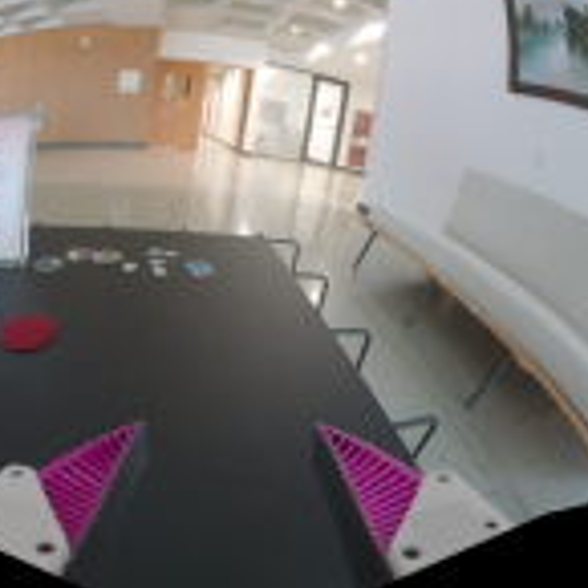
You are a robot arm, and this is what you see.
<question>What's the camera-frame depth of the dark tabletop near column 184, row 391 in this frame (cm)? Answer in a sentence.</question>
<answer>The estimated depth of the dark tabletop near column 184, row 391 from the camera is 39.6 cm.</answer>
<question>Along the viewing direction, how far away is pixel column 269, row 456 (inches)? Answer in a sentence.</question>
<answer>The estimated depth of pixel column 269, row 456 from the camera is 13.4 in.</answer>
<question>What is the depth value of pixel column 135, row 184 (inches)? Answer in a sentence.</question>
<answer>Pixel column 135, row 184 lies at roughly 138.9 in from the camera.</answer>
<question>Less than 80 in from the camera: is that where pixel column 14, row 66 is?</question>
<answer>No</answer>
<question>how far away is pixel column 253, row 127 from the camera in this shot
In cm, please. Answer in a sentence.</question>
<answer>From where the picture was taken, pixel column 253, row 127 is about 612.3 cm away.</answer>
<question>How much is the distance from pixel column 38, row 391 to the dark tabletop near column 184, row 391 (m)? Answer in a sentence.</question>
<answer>The dark tabletop near column 184, row 391 lies at a distance from pixel column 38, row 391 of about 0.178 m.</answer>
